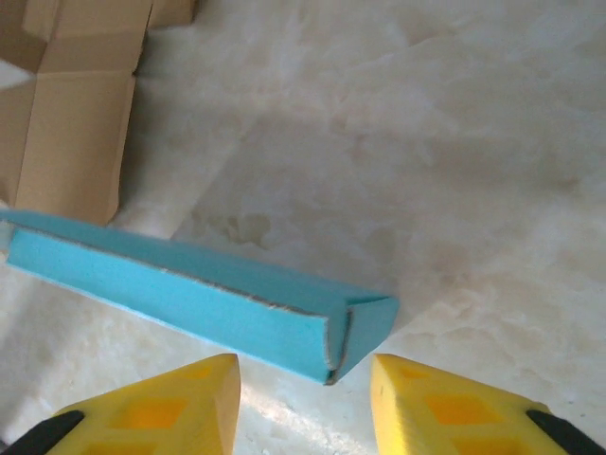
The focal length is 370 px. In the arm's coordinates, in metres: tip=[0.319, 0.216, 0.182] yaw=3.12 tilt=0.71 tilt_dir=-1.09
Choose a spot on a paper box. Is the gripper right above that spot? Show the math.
Paper box: pixel (206, 307)
Spot straight below the gripper: (347, 349)
Offset right in the image ≈ -0.060 m
Offset up in the image ≈ 0.013 m
Image right, in the arm's axes = (cos(yaw), sin(yaw)) = (cos(3.12), sin(3.12)) = (-1.000, 0.022)
Image up, in the arm's axes = (-sin(yaw), cos(yaw)) = (-0.022, -1.000)
Move = offset right × image right + offset up × image up = -0.060 × (-1.000, 0.022) + 0.013 × (-0.022, -1.000) = (0.060, -0.014) m
Goal = tip + move = (0.319, 0.216) + (0.060, -0.014) = (0.379, 0.202) m
Length of the move = √(0.060² + (-0.014)²) = 0.062 m
Lined up (within 0.02 m)? 0.062 ≥ 0.02, so no
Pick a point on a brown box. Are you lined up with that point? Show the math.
Brown box: pixel (63, 118)
Spot straight below the gripper: (347, 349)
Offset right in the image ≈ -0.336 m
Offset up in the image ≈ 0.200 m
Image right, in the arm's axes = (cos(yaw), sin(yaw)) = (cos(3.12), sin(3.12)) = (-1.000, 0.022)
Image up, in the arm's axes = (-sin(yaw), cos(yaw)) = (-0.022, -1.000)
Move = offset right × image right + offset up × image up = -0.336 × (-1.000, 0.022) + 0.200 × (-0.022, -1.000) = (0.332, -0.207) m
Goal = tip + move = (0.319, 0.216) + (0.332, -0.207) = (0.651, 0.009) m
Length of the move = √(0.332² + (-0.207)²) = 0.391 m
Lined up (within 0.02 m)? 0.391 ≥ 0.02, so no
